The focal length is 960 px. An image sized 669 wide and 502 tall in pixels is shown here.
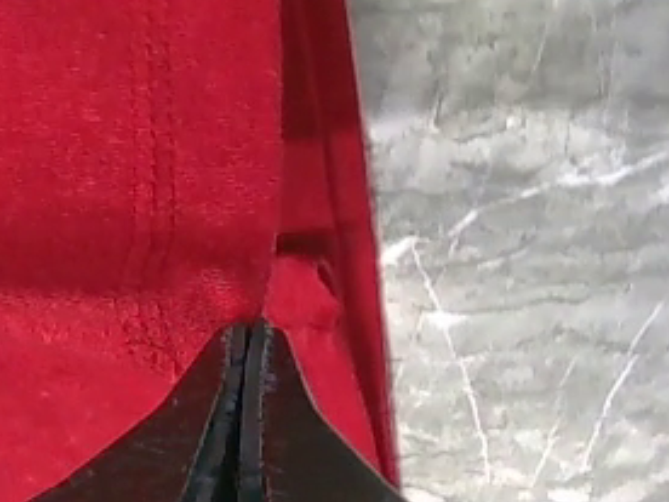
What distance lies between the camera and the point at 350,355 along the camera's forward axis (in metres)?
0.23

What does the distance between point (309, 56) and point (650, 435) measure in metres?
0.12

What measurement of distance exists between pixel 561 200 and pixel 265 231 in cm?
6.4

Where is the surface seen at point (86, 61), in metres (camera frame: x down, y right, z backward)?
(-0.040, -0.053, -0.198)

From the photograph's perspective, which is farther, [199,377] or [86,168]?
[86,168]

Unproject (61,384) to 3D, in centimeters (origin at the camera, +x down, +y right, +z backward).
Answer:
(3.4, -7.1, -24.4)

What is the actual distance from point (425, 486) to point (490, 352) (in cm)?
4.5

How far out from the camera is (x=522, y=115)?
0.20 metres

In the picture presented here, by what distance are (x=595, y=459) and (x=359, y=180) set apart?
0.306 feet

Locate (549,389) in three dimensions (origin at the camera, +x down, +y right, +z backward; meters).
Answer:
(0.033, 0.050, -0.229)

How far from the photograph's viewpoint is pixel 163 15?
191 millimetres

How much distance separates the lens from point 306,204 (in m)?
0.21

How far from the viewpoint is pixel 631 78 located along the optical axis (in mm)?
192

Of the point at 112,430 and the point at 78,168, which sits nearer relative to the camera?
the point at 78,168

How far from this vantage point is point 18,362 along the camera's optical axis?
243 millimetres

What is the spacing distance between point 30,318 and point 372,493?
160 mm

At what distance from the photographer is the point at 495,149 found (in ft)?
0.66

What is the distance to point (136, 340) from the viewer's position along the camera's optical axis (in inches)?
8.76

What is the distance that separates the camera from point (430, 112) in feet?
0.66

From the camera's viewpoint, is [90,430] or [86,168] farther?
[90,430]

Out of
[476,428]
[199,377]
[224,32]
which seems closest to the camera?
[199,377]

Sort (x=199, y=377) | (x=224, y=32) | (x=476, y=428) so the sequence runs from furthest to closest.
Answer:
(x=476, y=428) > (x=224, y=32) > (x=199, y=377)
